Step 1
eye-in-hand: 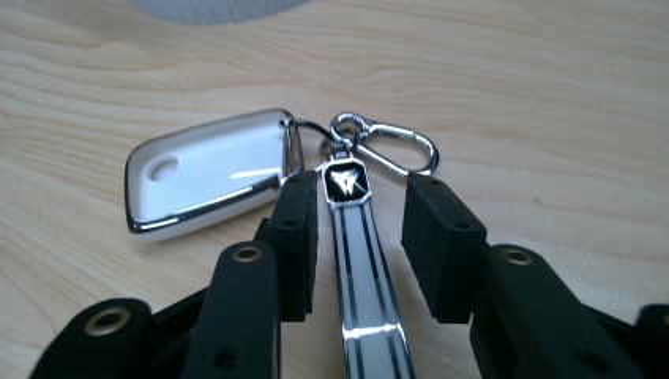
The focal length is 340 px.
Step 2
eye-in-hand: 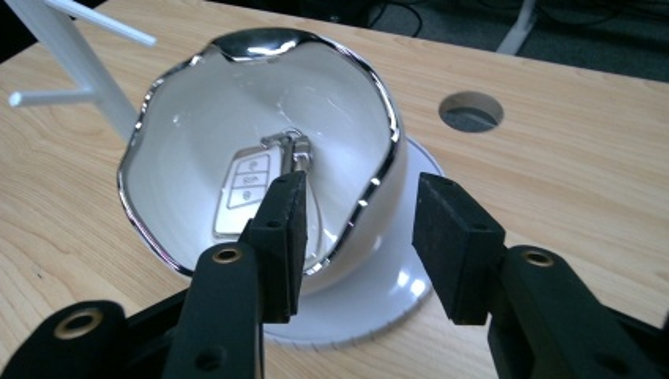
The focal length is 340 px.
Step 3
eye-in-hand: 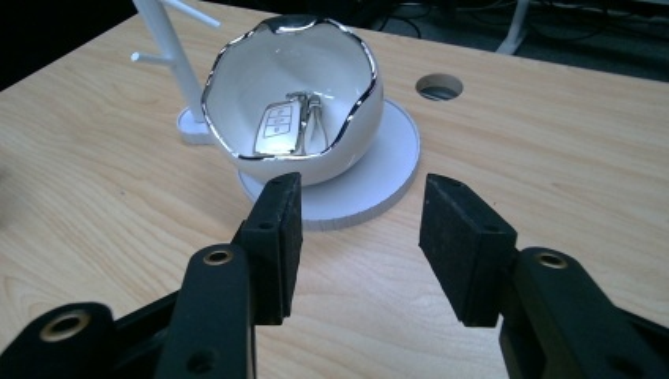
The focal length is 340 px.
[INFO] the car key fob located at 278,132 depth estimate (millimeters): 292
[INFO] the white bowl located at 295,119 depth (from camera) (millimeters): 299
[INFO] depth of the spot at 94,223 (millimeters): 308
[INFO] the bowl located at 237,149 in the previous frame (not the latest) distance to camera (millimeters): 224
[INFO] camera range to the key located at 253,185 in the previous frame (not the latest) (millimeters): 204
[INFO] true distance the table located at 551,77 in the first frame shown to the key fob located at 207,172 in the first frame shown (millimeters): 158
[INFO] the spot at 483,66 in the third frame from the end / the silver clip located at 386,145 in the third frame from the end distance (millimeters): 68
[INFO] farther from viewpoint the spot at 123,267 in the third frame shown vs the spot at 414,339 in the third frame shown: spot at 123,267 in the third frame shown
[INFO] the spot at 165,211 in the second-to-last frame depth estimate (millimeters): 172
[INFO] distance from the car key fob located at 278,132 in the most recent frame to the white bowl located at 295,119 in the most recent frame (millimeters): 20
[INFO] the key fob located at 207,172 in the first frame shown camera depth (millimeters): 129
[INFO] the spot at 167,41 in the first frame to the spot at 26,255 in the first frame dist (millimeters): 124
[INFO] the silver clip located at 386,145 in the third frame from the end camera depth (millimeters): 144
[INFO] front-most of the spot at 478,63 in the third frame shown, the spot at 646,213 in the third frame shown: spot at 646,213 in the third frame shown
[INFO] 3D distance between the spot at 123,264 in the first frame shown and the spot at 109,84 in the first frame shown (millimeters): 102
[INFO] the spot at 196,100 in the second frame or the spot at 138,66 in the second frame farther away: spot at 138,66 in the second frame
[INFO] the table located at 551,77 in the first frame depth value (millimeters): 158
